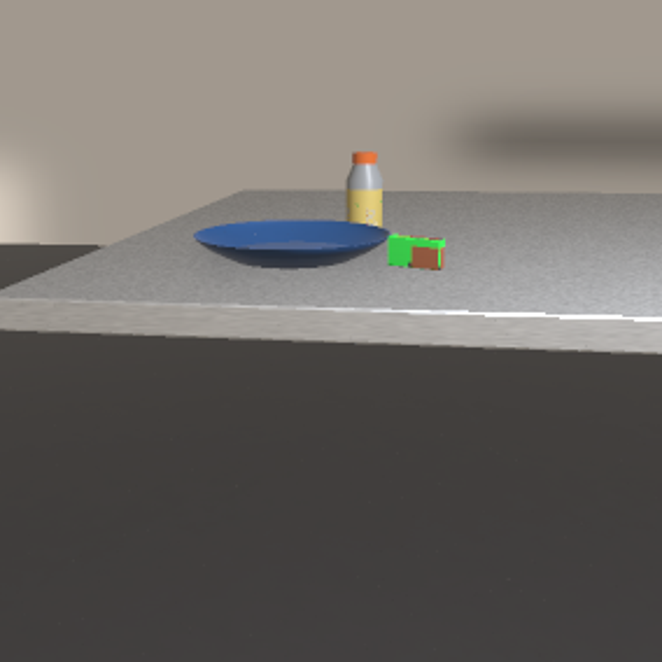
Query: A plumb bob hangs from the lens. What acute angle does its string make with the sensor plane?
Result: 16°
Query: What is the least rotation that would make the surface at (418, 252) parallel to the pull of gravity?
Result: 1°
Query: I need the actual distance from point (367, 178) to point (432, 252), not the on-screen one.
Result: 19.7 cm
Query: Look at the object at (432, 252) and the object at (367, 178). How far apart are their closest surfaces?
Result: 14.1 cm
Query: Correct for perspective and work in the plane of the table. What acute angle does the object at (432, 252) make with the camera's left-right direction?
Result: 32°
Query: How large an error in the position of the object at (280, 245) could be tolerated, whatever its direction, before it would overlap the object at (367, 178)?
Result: 2.0 cm
